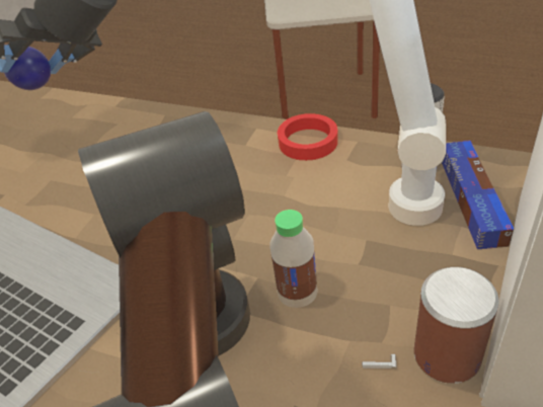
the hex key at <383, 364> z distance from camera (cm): 57.6
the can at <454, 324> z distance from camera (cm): 48.6
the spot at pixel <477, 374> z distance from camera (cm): 56.0
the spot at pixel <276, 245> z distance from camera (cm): 60.2
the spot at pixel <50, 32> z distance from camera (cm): 68.0
